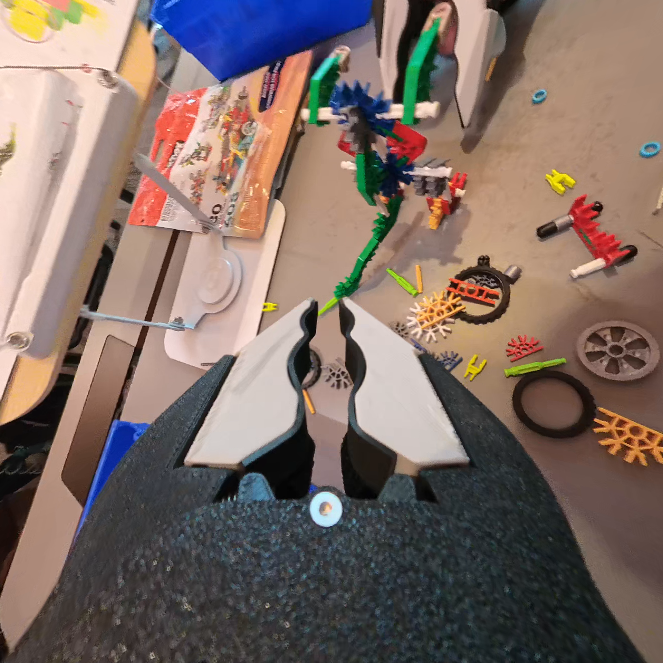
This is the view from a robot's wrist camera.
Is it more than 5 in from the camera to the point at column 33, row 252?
Yes.
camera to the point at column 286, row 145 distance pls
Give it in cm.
Close to 34.4 cm.
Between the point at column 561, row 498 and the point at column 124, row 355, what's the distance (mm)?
roughly 554 mm
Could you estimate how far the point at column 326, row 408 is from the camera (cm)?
Depth: 27.0 cm.
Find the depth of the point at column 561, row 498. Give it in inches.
The point at column 561, row 498 sits about 7.2 in away.
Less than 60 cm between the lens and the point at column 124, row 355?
Yes.
